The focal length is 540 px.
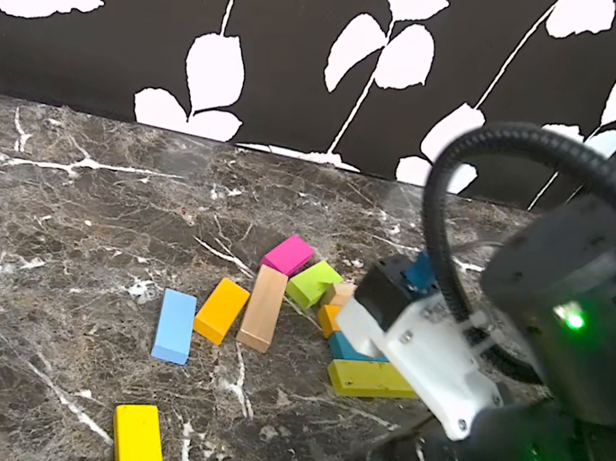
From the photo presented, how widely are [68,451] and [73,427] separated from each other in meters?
0.018

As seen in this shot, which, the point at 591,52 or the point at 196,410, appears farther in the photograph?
the point at 591,52

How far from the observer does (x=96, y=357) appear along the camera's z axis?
1.261 ft

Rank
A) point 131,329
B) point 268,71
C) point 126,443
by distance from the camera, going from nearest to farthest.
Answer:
point 126,443, point 131,329, point 268,71

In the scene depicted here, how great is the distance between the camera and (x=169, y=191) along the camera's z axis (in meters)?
0.565

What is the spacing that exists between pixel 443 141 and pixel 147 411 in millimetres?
618

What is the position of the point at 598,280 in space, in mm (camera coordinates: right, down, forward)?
(89, 16, 182)

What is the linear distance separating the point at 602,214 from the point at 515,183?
76.6 cm

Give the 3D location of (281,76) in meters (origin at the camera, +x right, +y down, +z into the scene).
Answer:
(-0.040, -0.173, 0.697)

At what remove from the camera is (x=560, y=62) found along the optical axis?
0.815m

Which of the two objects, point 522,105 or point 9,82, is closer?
point 9,82

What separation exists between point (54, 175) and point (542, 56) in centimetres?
64.5

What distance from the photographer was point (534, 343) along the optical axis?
0.197m

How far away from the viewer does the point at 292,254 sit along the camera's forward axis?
0.557 m

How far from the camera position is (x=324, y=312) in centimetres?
52.2

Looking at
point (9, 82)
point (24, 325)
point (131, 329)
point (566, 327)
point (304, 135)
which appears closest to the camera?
point (566, 327)

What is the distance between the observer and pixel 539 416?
0.793ft

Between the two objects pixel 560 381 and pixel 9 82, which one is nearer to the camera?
pixel 560 381

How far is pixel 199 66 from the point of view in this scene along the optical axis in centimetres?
65.4

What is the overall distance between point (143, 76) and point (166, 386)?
38.0cm

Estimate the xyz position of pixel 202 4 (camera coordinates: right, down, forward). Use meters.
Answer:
(-0.121, -0.227, 0.613)

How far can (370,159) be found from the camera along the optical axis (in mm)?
821

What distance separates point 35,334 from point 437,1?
577 millimetres
